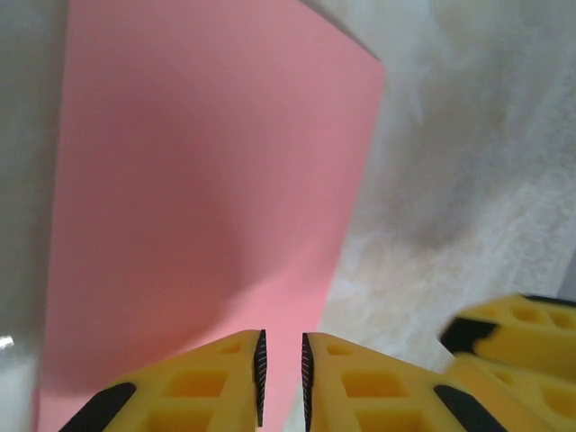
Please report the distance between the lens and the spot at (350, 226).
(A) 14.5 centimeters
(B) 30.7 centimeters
(A)
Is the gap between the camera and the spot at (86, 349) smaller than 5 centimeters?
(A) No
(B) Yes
(A)
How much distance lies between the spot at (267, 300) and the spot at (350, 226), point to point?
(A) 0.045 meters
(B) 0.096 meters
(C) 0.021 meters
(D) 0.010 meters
(A)
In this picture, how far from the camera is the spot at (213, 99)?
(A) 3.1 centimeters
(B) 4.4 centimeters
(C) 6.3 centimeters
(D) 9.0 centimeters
(D)
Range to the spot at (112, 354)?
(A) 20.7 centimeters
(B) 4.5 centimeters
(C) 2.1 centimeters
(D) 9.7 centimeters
(D)
